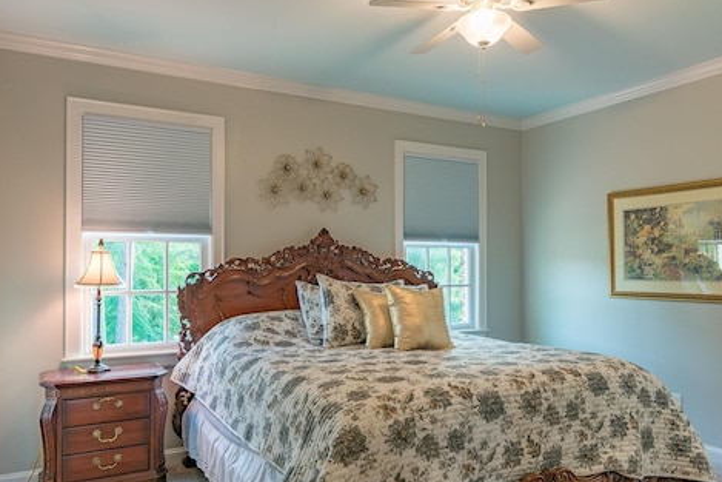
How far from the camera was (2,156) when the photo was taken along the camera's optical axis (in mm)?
3159

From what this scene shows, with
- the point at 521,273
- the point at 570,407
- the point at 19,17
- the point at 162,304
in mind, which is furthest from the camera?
the point at 521,273

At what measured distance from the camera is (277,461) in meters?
2.04

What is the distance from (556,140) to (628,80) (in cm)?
92

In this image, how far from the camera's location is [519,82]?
4051 mm

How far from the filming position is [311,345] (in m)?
3.14

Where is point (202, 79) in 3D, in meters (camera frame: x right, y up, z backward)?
(-1.08, 1.10, -3.74)

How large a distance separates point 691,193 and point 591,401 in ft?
7.23

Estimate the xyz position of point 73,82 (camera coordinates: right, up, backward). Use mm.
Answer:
(-1767, 971, -3365)

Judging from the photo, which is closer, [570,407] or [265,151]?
[570,407]

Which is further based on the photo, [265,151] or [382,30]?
[265,151]

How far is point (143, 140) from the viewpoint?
11.6ft

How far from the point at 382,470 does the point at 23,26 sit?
3.05m

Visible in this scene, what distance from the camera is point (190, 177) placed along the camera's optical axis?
368 cm

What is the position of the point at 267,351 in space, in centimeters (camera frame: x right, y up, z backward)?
(-49, -58, -284)

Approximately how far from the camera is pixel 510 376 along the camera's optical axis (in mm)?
2240

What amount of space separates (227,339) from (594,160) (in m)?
3.24

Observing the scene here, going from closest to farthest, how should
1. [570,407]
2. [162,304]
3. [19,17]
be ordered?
[570,407]
[19,17]
[162,304]

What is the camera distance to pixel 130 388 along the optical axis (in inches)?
119

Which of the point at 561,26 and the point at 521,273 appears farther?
the point at 521,273

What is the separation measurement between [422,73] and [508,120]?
1545 millimetres

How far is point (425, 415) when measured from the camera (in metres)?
1.94

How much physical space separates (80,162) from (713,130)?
13.5 ft
